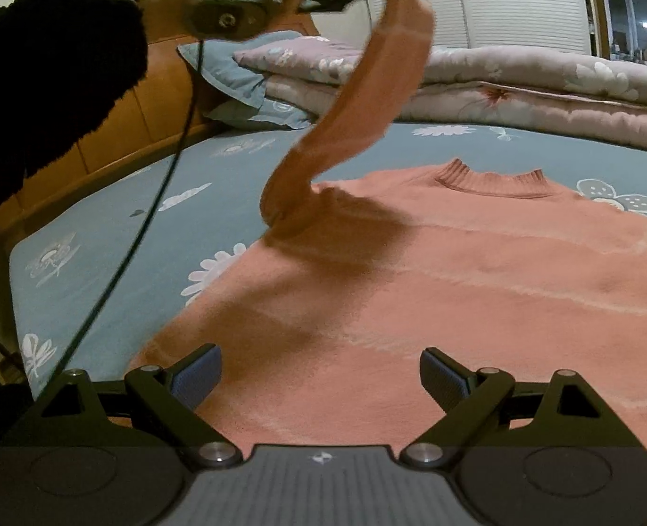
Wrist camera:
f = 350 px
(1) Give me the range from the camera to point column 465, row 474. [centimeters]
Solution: 4.6
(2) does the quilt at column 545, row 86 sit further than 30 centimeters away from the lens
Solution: Yep.
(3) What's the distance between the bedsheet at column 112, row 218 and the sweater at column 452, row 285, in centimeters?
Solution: 70.5
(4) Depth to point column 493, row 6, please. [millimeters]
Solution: 1533
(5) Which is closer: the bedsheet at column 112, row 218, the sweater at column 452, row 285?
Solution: sweater
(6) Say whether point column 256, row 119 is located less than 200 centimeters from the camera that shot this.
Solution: Yep.
